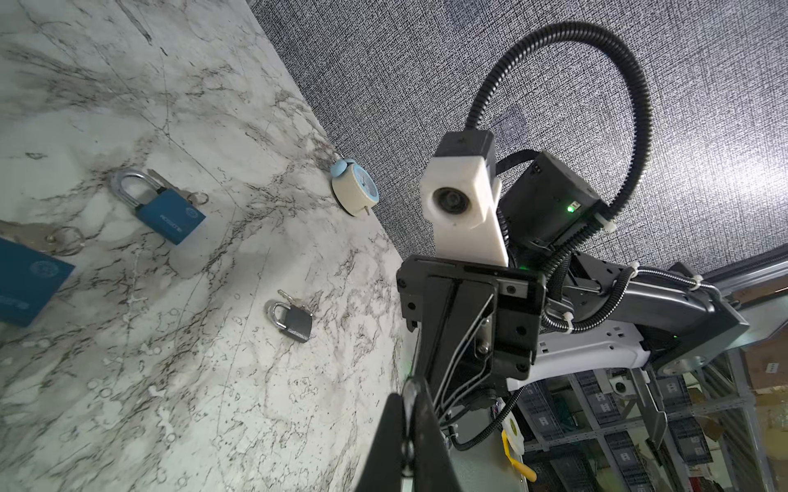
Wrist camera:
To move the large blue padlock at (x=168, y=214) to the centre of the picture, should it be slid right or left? right
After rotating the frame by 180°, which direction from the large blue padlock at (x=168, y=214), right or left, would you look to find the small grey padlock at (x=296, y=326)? left
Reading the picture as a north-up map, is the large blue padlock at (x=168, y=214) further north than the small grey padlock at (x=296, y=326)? yes
